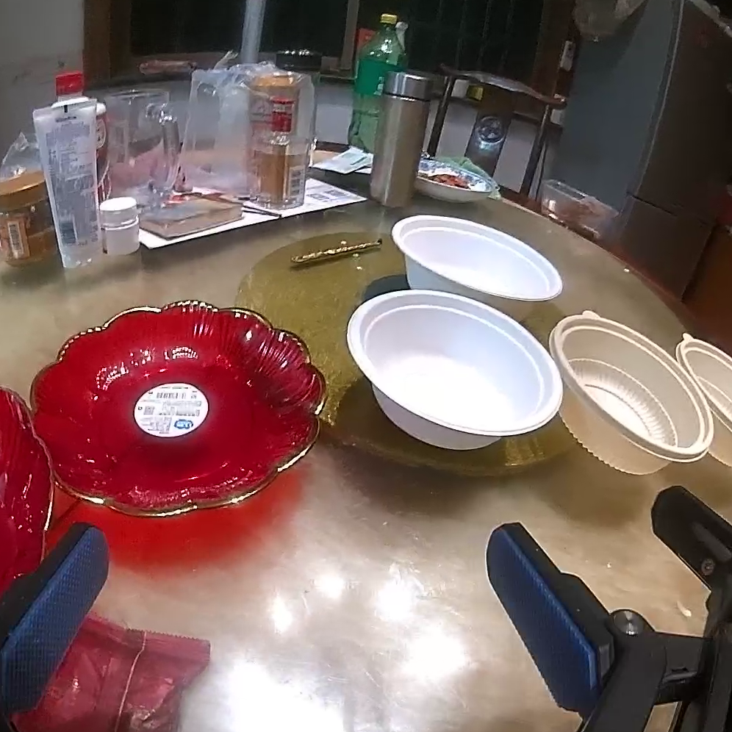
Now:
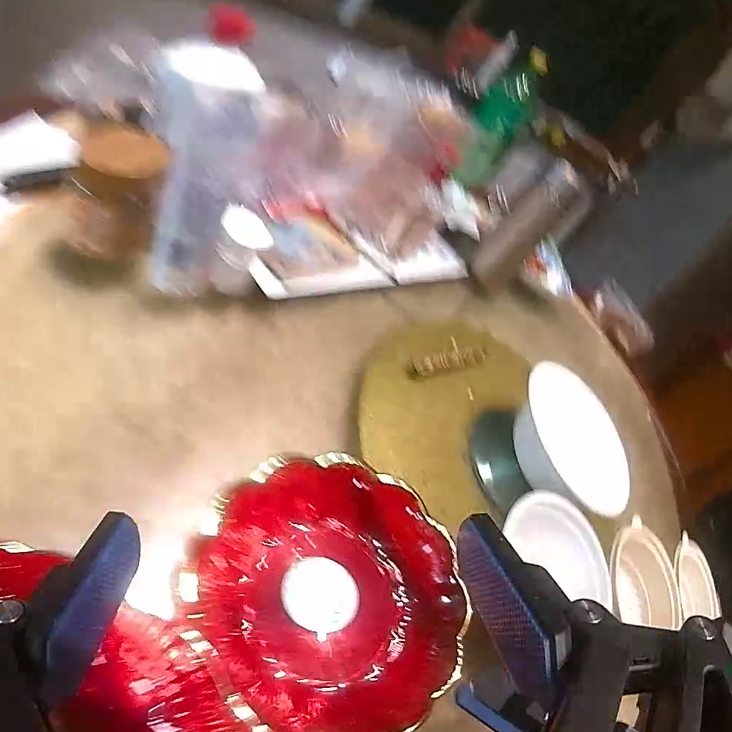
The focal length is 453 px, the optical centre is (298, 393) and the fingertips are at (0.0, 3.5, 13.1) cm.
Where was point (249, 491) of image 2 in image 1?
[89, 337]
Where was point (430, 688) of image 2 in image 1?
[288, 454]
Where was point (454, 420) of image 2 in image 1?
[348, 290]
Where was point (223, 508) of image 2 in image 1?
[64, 352]
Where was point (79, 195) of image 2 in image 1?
out of view
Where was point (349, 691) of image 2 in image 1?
[207, 477]
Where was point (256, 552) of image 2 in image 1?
[102, 383]
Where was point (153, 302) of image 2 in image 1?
[73, 283]
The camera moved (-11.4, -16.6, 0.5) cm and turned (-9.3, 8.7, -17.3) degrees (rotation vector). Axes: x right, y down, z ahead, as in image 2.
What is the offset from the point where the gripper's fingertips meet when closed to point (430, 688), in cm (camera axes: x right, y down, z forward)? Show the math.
In image 1: (288, 454)
Lens distortion: too large to triangulate
Depth by eye ≈ 19.6 cm
Right of the camera ≈ 7.0 cm
Down from the camera ≈ 15.6 cm
Offset = (right, down, depth) - fingertips = (7.0, 15.6, 19.6) - (0.0, 3.5, 13.1) = (7.0, 12.1, 6.5) cm
If I closed now, would that point be between the fingertips? no
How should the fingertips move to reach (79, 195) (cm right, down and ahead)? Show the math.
In image 1: out of view, so can't triangulate
Depth by eye ≈ 24.9 cm
Right of the camera ≈ -14.2 cm
Down from the camera ≈ -12.9 cm
Offset = (right, down, depth) - fingertips = (-14.2, -12.9, 24.9) - (0.0, 3.5, 13.1) = (-14.2, -16.4, 11.8) cm
If I closed now, would that point be between the fingertips? no
